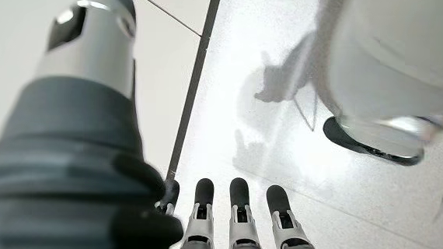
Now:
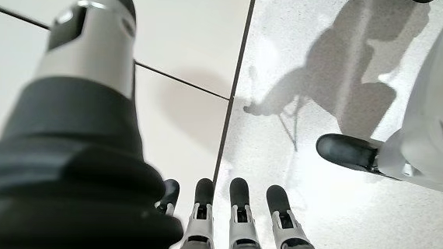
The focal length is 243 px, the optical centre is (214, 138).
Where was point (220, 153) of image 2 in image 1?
[192, 93]
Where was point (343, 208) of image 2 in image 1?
[296, 147]
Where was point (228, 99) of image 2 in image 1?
[200, 37]
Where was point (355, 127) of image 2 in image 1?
[315, 73]
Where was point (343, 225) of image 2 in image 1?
[294, 162]
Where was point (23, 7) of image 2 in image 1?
out of view
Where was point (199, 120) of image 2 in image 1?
[165, 47]
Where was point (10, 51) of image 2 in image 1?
out of view
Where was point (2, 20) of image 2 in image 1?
out of view
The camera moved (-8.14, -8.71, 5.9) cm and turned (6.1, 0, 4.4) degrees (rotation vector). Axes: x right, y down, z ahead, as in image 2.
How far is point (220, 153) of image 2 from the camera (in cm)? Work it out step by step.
In image 1: (192, 93)
Lens distortion: small
Corrected for the turn = (192, 93) rotated by (-6.1, 0, -4.4) degrees = (190, 121)
Parallax in y = 121 - 153 = -32 px
Pixels from centre = 121 - 138 = -17 px
Depth = (focal length * move down - pixels from centre * move ahead) / parallax = (243 * (-8.71) - (-17) * 5.9) / (-32) = (-2116.53 - (-100.3)) / (-32) = -2016.23 / (-32) = 63.0 cm
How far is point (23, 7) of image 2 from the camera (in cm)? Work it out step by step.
In image 1: out of view, so can't triangulate
Depth by eye: about 17.1 cm
